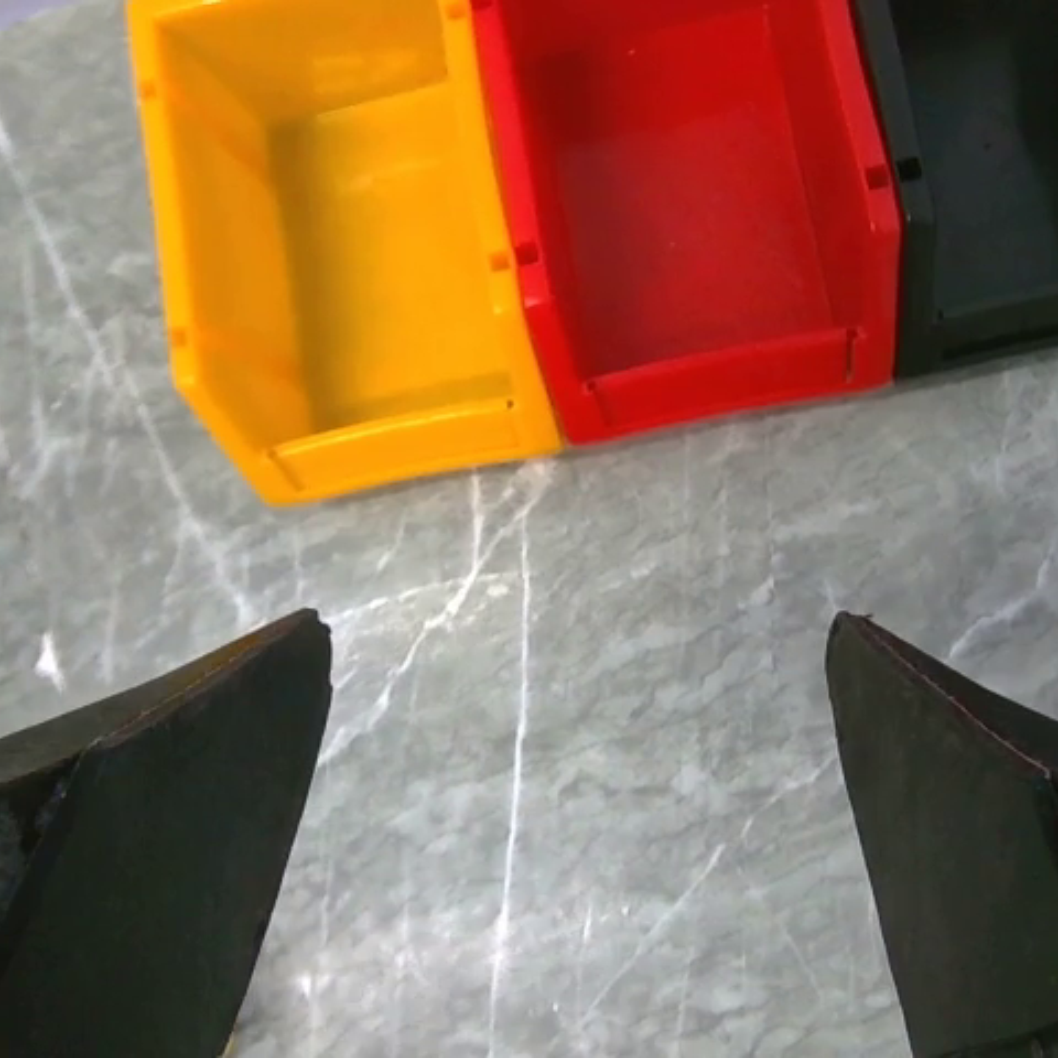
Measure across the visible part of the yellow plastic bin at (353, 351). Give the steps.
Actual size ≈ 11.7 cm
Opposite edges: (162, 262), (497, 195)
Size in the image = √((497 − 162)² + (262 − 195)²) = 342 px
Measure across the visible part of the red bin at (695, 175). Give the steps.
Actual size ≈ 12.0 cm
Opposite edges: (511, 225), (885, 154)
Size in the image = √((885 − 511)² + (225 − 154)²) = 381 px
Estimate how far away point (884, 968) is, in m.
0.329
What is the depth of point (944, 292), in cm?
33.7
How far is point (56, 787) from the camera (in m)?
0.077
